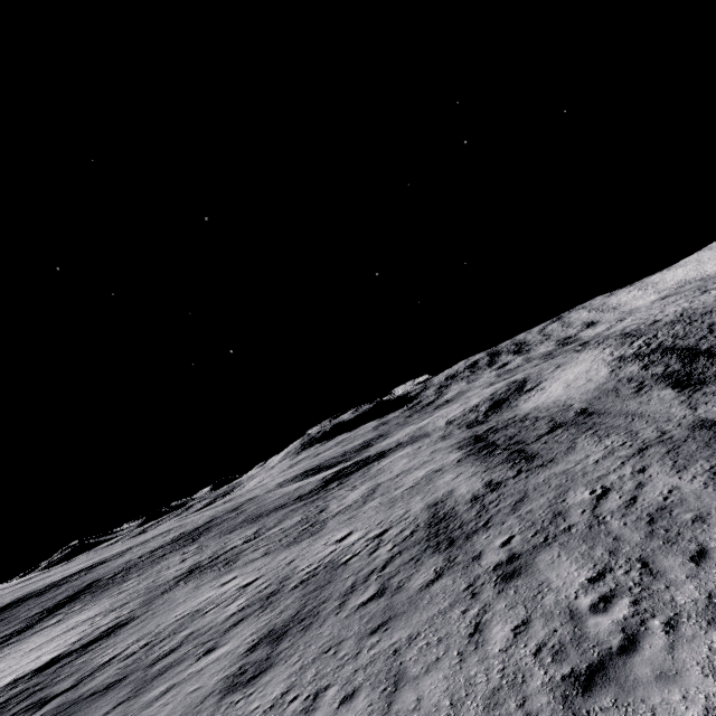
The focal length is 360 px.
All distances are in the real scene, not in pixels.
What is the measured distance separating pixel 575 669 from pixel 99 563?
63.6 meters

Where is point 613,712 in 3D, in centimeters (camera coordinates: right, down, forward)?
(381, 528, 534)

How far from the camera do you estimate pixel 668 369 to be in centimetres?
2697

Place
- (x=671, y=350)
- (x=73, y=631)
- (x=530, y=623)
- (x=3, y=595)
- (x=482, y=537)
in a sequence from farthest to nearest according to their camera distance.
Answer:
(x=3, y=595), (x=671, y=350), (x=73, y=631), (x=482, y=537), (x=530, y=623)

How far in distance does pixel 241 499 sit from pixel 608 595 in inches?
2857

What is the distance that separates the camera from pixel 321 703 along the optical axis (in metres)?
8.13

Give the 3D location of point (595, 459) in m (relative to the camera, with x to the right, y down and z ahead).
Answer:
(10.67, 4.54, 16.06)

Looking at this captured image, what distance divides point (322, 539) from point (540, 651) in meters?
16.6

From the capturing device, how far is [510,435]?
90.2 feet

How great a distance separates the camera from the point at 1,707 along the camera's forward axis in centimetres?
1691

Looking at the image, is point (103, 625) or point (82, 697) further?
point (103, 625)

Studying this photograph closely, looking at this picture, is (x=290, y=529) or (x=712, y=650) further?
(x=290, y=529)

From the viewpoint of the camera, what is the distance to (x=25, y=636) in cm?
2972

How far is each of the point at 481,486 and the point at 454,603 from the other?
32.2 ft

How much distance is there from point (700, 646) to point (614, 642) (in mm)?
1245

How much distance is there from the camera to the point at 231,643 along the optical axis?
13266mm

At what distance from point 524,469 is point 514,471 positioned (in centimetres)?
54

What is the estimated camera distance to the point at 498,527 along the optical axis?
13359mm

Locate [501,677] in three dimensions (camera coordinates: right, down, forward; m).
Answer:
(2.72, 6.04, 6.77)

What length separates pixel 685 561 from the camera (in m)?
7.80

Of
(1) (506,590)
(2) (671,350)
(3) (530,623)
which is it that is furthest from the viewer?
(2) (671,350)

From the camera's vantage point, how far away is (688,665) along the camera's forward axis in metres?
5.57

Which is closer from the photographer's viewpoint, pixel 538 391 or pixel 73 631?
pixel 73 631
